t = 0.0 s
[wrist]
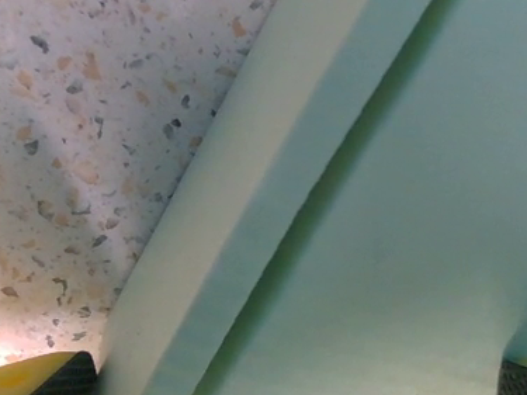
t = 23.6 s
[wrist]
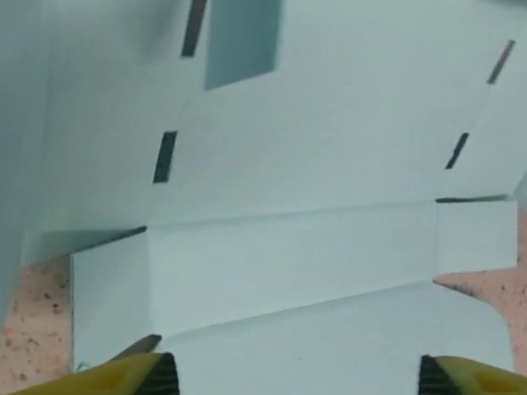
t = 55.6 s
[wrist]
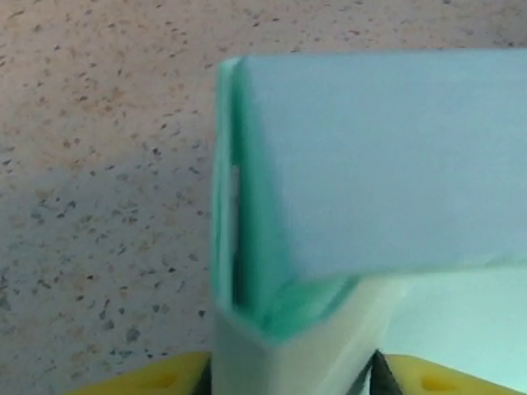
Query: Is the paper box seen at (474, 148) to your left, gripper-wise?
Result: No
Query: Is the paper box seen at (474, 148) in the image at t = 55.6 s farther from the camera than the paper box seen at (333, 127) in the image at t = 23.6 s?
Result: No
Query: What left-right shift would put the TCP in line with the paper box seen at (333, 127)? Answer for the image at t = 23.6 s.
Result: Right: 1.3 cm
